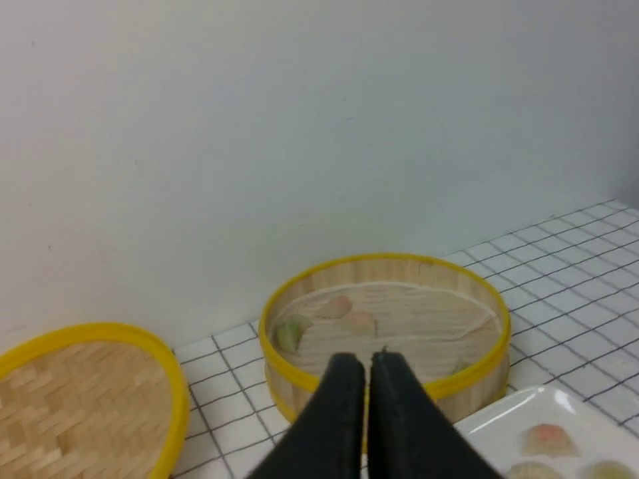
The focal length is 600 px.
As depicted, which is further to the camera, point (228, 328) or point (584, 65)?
point (584, 65)

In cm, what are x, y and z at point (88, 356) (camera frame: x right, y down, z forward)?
(-22.6, 11.6, 60.7)

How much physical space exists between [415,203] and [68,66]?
0.448 m

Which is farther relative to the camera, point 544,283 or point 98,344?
point 544,283

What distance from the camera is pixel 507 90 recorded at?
794mm

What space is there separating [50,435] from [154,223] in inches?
8.71

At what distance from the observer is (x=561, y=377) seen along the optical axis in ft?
2.001

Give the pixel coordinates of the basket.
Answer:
[385,259]

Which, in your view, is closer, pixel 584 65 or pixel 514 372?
pixel 514 372

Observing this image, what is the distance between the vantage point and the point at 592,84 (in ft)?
2.837

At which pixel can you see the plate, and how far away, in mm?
(524,405), 549 mm

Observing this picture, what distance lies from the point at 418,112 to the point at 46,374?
0.502m

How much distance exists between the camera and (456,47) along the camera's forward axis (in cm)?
72.5

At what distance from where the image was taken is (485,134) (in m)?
0.808

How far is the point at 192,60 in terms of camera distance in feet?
1.912

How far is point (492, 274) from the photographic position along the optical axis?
805 mm

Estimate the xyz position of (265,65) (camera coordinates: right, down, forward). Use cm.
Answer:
(-5.5, -17.7, 62.0)

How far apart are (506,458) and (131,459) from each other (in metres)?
0.319

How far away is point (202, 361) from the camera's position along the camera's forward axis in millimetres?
684
